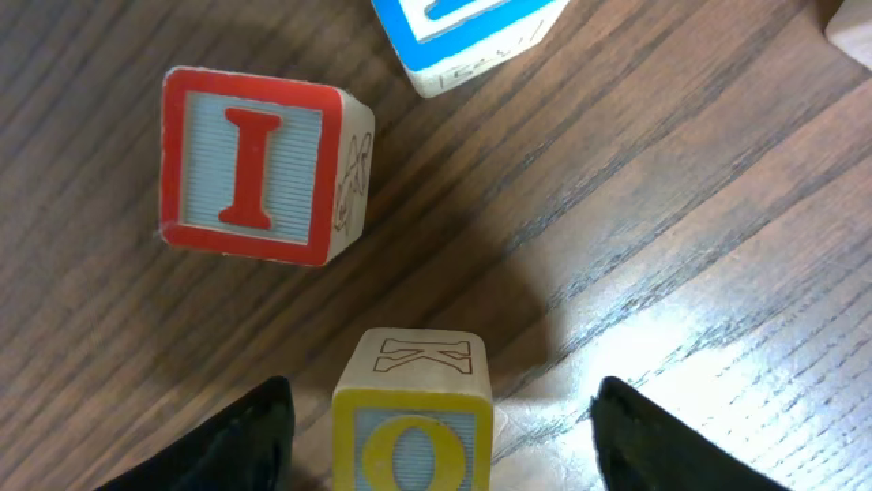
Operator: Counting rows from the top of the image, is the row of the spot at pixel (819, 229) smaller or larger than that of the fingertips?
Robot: Smaller.
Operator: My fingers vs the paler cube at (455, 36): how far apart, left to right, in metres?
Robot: Right by 0.003 metres.
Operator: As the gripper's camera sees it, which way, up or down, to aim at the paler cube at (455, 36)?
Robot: Up.
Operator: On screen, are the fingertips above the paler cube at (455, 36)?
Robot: No.
